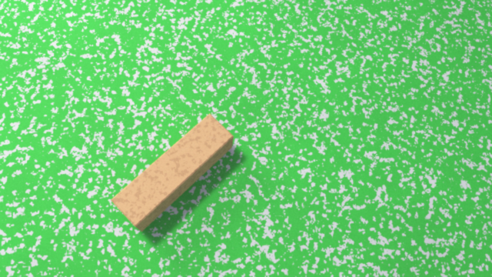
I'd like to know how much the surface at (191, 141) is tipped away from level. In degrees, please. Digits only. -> 0
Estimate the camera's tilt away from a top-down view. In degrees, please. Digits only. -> 21
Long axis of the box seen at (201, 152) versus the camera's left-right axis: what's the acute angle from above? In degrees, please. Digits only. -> 46
